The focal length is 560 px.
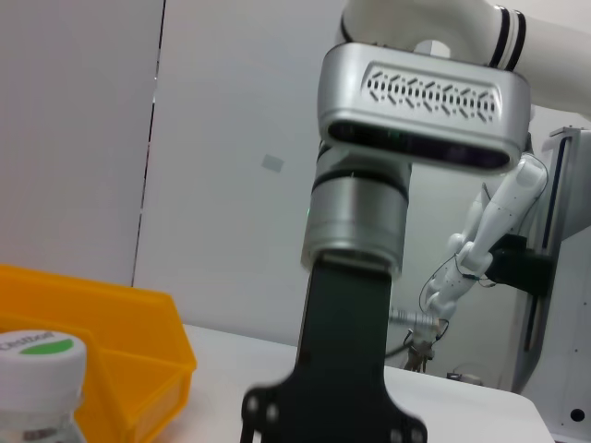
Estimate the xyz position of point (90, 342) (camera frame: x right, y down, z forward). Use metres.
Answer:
(-0.135, 0.081, 0.387)

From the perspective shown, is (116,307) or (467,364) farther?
(467,364)

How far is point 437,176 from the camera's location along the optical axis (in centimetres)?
245.9

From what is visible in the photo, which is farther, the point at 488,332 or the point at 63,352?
the point at 488,332

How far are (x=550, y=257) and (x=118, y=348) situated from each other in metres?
1.718

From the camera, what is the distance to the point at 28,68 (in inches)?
23.64

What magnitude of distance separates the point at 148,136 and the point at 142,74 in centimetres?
9.2

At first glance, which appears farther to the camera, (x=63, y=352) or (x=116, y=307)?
(x=116, y=307)

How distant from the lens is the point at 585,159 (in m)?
1.854

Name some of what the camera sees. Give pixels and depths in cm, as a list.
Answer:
- bin [111,351]: 52.4 cm
- bottle cap [37,356]: 17.8 cm

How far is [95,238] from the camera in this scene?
0.773m

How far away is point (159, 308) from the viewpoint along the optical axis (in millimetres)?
518

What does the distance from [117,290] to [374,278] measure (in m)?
0.295

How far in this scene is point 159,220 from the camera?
2.848 feet

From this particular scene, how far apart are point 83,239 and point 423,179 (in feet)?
6.370

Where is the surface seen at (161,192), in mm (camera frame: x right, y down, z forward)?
(-197, -48, 864)

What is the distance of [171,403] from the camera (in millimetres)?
481

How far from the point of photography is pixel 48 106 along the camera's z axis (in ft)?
2.097
